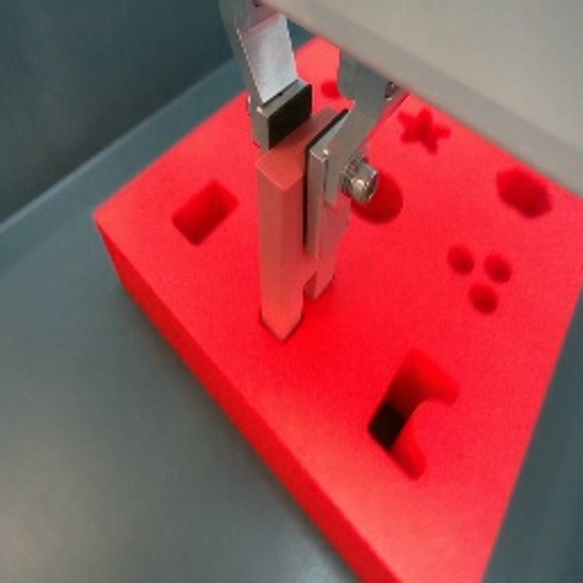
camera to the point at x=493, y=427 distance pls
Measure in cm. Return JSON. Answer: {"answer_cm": 15.4}
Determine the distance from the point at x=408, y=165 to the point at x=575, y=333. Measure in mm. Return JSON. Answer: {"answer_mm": 142}
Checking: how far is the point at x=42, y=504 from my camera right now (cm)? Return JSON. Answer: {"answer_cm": 18.1}
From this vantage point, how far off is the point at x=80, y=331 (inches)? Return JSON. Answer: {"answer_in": 8.9}
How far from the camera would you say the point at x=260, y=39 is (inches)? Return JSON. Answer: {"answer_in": 4.7}
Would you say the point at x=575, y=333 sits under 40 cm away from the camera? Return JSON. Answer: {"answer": true}
